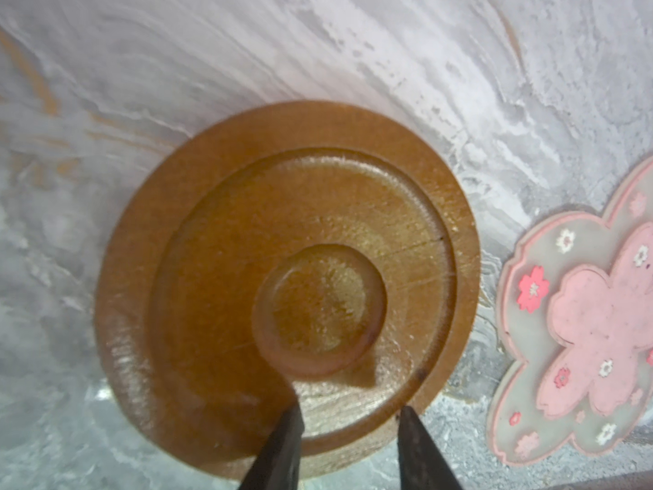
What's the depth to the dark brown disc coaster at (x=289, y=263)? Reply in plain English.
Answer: 9 centimeters or so.
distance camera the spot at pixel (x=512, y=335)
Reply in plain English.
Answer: That's 12 centimeters.
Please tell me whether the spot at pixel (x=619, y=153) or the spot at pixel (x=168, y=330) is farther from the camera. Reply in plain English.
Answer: Farther: the spot at pixel (x=619, y=153)
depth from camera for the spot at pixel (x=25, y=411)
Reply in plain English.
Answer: 9 centimeters or so.
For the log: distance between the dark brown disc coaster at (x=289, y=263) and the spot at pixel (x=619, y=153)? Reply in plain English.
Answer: Roughly 14 centimeters in a straight line.
